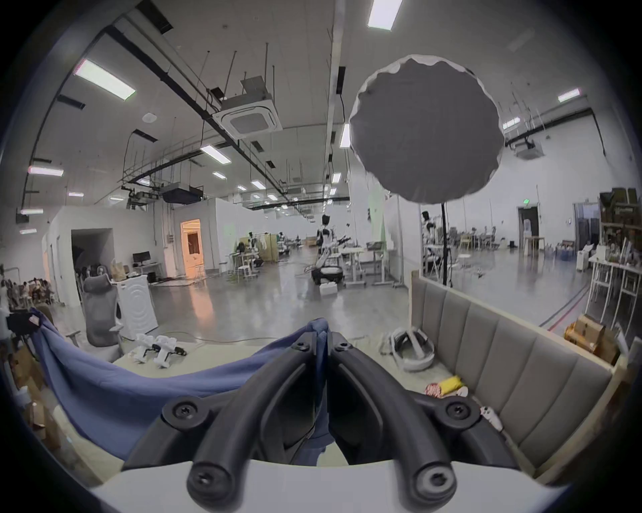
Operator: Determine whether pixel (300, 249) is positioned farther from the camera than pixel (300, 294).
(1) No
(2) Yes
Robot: 2
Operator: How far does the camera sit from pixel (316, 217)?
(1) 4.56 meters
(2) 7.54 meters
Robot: 2
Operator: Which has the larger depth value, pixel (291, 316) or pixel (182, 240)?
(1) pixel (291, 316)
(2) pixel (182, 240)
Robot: 2
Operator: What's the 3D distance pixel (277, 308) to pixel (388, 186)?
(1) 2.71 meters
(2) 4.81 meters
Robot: 1
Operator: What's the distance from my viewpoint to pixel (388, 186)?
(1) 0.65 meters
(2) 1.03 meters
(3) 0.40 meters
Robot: 2
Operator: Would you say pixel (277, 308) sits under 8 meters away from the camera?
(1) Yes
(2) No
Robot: 1
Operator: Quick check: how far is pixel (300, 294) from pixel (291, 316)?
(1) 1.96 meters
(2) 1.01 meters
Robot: 2
